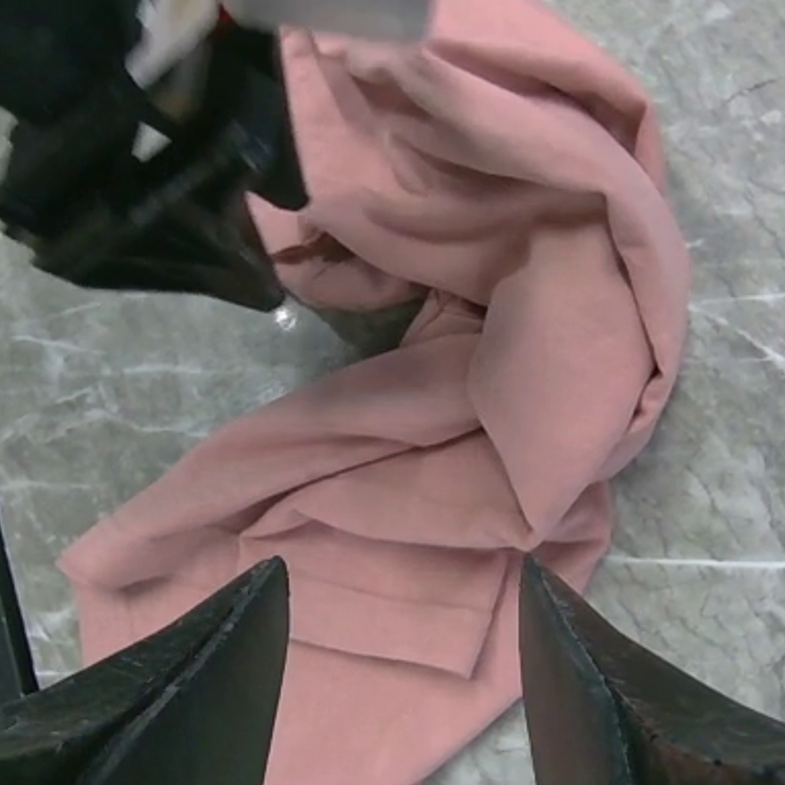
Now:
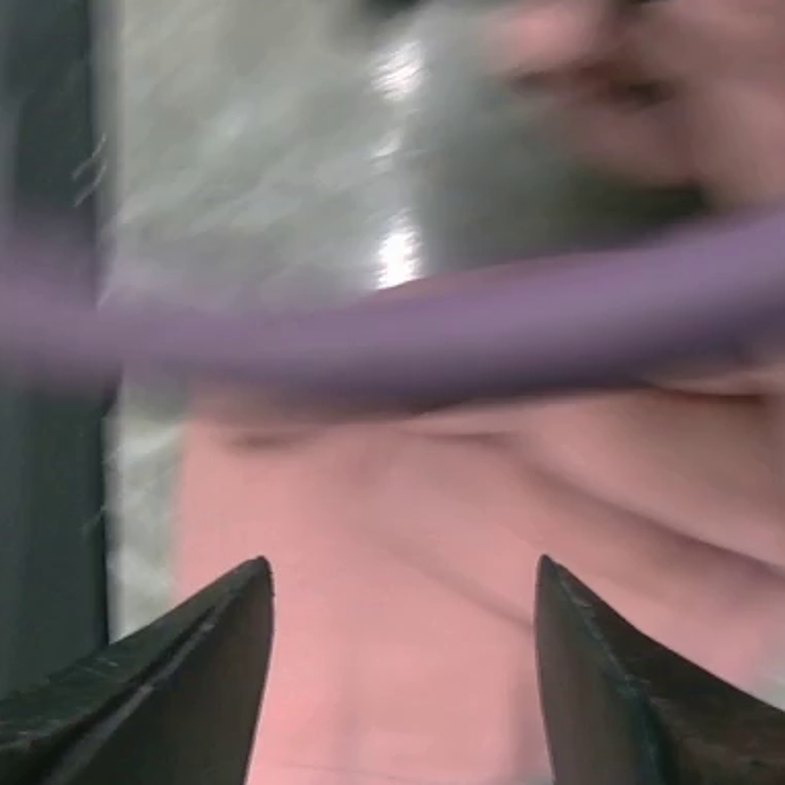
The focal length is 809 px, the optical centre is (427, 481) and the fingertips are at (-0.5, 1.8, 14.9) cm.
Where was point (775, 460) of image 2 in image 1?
[501, 468]
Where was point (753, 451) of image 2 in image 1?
[485, 469]
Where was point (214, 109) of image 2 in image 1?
[36, 356]
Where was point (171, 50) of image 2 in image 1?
out of view
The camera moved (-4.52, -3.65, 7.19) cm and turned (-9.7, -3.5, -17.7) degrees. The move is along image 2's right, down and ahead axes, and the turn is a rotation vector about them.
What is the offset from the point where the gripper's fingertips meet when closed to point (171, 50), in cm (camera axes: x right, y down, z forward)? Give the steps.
Match in image 1: out of view, so can't triangulate
Depth by eye ≈ 31.0 cm
Right of the camera ≈ -9.9 cm
Down from the camera ≈ -16.7 cm
Offset = (right, down, depth) - fingertips = (-9.9, -16.7, 31.0) - (-0.5, 1.8, 14.9) = (-9.4, -18.5, 16.1) cm
Would the fingertips close on that exact spot? no
